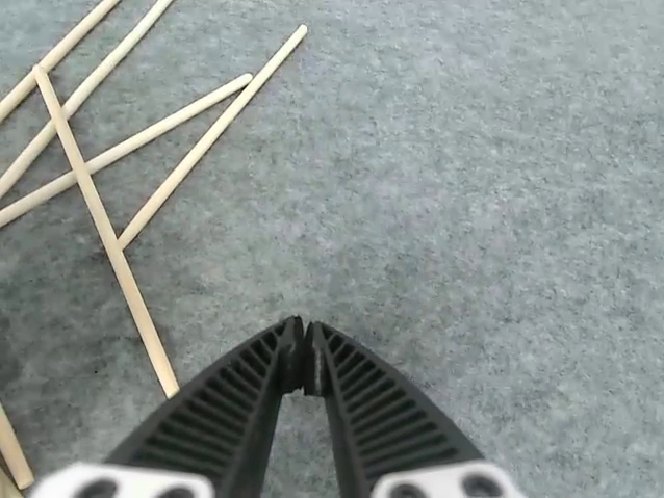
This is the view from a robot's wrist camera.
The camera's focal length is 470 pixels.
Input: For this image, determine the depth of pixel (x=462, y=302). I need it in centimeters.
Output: I'd estimate 21.7cm.
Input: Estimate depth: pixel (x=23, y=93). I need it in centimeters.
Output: Maybe 23.4cm.
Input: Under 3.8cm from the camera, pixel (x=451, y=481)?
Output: no
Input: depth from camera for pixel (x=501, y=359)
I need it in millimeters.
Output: That's 206mm.
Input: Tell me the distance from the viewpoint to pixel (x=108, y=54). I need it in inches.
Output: The camera is 10.3in from pixel (x=108, y=54).
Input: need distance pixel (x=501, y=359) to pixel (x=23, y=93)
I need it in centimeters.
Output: My estimate is 26.0cm.
